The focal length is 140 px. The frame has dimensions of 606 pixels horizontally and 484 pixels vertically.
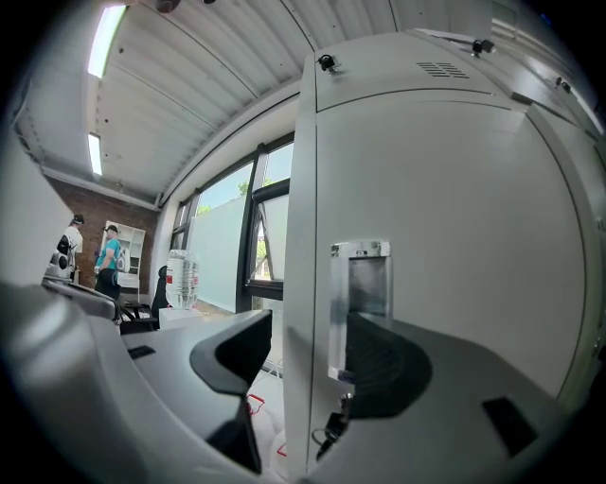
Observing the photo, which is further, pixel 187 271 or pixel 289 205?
pixel 187 271

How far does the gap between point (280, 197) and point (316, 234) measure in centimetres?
118.2

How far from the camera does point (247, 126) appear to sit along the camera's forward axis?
1.18m

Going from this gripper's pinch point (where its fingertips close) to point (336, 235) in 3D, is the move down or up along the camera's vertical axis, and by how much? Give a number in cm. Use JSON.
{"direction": "up", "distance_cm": 5.8}

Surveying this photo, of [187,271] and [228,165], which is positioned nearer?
[187,271]

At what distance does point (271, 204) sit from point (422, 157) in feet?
4.25

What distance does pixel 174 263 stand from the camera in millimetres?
787

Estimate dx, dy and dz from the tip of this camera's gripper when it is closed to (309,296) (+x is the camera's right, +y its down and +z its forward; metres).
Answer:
(0.010, -0.011, 0.001)

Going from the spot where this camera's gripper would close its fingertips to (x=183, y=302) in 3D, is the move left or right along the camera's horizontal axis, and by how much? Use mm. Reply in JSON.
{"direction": "left", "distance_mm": 859}

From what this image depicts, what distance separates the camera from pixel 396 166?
0.308ft

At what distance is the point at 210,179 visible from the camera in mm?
1943

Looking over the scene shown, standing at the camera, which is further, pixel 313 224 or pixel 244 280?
pixel 244 280

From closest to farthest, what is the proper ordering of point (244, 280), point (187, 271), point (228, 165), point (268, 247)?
point (187, 271)
point (244, 280)
point (268, 247)
point (228, 165)

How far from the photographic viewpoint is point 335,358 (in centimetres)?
8.7

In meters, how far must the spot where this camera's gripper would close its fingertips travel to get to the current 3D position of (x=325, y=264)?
0.04

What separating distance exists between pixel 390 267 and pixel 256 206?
1.32 metres

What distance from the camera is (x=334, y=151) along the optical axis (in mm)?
124

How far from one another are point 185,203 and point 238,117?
7.986 ft

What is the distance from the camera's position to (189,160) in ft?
5.62

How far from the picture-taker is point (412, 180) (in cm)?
8.7

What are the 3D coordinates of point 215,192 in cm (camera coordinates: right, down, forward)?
(-134.2, -74.6, 186.2)

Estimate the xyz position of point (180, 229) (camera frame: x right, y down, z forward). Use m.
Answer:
(-2.382, -0.251, 2.207)

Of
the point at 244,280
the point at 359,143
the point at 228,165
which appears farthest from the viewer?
the point at 228,165

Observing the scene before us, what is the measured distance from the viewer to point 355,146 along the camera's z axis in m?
0.11

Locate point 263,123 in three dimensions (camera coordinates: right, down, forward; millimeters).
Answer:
(-414, -1179, 1143)

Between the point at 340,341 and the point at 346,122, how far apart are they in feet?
0.67

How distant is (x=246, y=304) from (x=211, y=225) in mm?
1220
